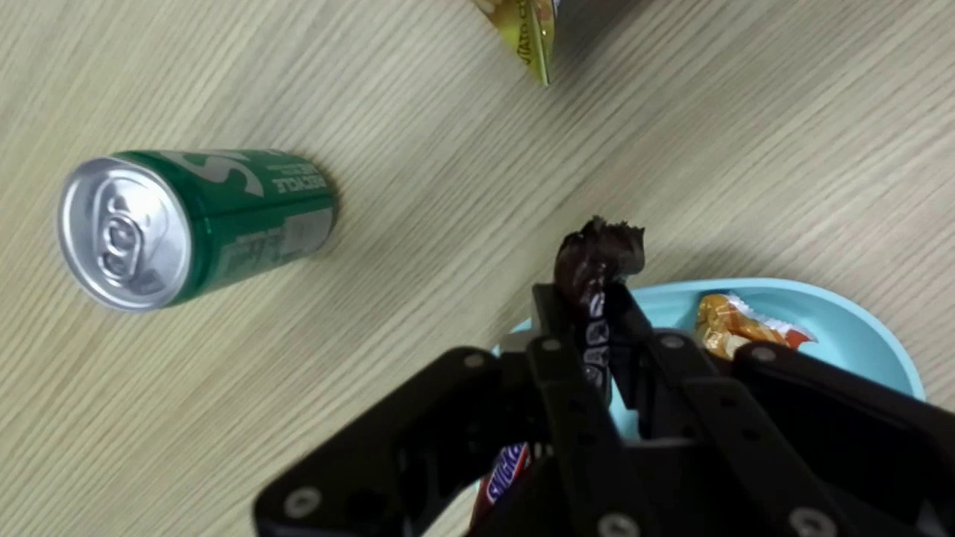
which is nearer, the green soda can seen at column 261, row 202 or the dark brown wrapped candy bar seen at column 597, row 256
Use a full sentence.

When the green soda can seen at column 261, row 202 and the dark brown wrapped candy bar seen at column 597, row 256 are compared by distance to the camera, the closer is the dark brown wrapped candy bar.

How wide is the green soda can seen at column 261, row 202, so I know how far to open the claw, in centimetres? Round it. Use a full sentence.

The real-world width of the green soda can seen at column 261, row 202 is close to 5 cm.

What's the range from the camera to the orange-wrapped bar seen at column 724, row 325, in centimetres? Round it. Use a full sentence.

From the viewpoint of this photo, the orange-wrapped bar seen at column 724, row 325 is 23 cm away.

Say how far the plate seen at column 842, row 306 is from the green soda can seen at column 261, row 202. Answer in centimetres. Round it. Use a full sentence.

The vector from the plate seen at column 842, row 306 to the green soda can seen at column 261, row 202 has a length of 23 cm.

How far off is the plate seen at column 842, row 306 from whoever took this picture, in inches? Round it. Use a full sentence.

Along the camera's viewing axis, the plate seen at column 842, row 306 is 8 in out.

